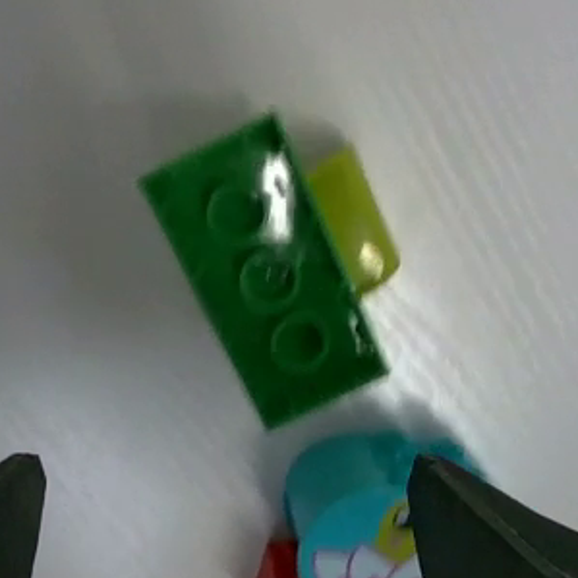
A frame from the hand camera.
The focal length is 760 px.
Q: How much distance separates the camera from the green block @ [234, 207]? Give it in mm. A rough figure will do. Digits only.
A: 160
Q: open gripper how much for the green block @ [234, 207]? Give it in mm. A rough figure will do. Digits only.
A: 30
Q: What's the physical length of the green block @ [234, 207]? Give it in mm. A rough figure will do. Digits only.
A: 63
